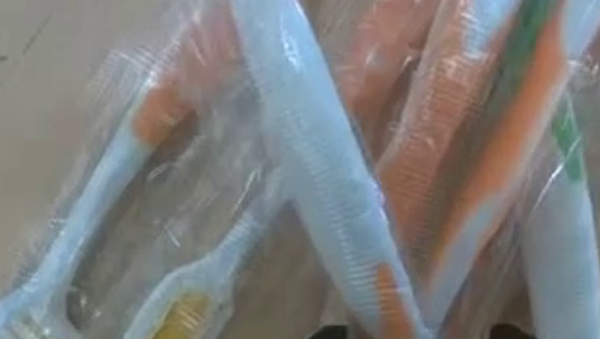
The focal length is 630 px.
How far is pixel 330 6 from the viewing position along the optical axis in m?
0.113

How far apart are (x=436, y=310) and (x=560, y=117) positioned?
4.0cm

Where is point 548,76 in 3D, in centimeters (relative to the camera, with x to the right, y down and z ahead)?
(4.1, -1.5, 10.2)

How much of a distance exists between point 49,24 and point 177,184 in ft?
0.137

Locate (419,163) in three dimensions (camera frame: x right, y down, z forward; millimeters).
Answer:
(21, -1, 107)

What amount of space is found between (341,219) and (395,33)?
0.115 ft

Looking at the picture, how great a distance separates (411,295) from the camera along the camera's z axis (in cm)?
10.2

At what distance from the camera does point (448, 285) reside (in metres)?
0.105

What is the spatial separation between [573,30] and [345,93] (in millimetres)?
40

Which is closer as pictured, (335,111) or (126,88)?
(335,111)

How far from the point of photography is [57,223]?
4.89 inches

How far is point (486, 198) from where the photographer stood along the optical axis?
104 millimetres

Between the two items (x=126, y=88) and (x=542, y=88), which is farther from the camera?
(x=126, y=88)

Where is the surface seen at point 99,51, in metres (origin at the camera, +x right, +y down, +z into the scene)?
(-0.038, -0.022, 0.127)

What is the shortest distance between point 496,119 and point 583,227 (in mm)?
27

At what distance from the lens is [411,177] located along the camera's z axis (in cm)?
10.7

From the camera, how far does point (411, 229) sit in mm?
107

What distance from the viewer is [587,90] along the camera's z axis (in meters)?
0.123

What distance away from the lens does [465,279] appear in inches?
4.32
